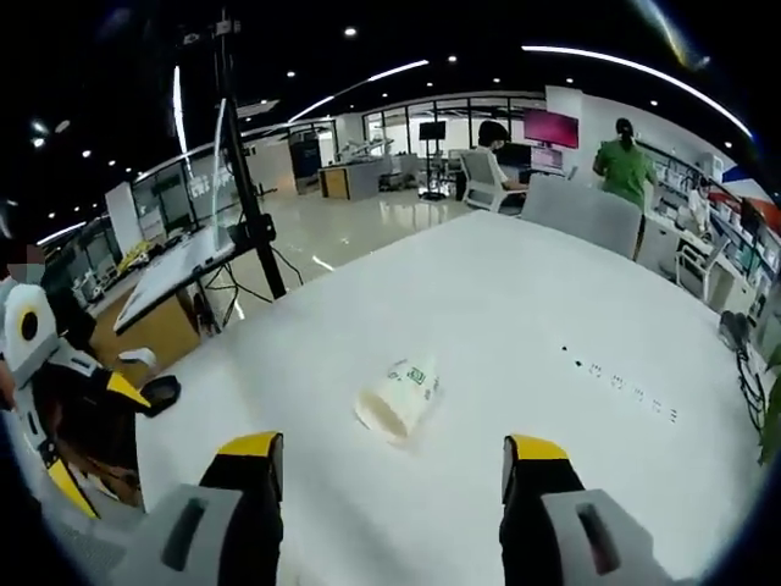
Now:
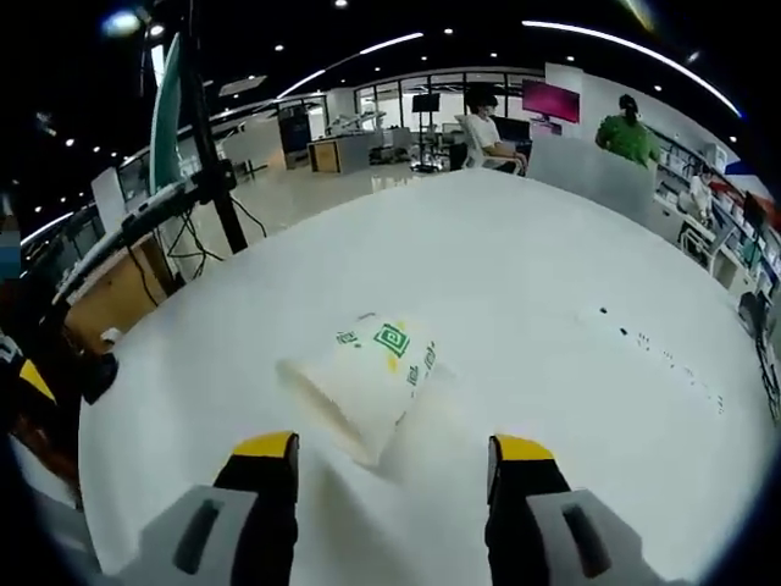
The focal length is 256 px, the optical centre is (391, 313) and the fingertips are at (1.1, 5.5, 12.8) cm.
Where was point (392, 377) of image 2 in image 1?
[416, 396]
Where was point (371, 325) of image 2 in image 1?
[405, 367]
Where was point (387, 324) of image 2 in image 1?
[413, 367]
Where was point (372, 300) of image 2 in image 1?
[398, 343]
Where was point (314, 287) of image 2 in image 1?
[354, 332]
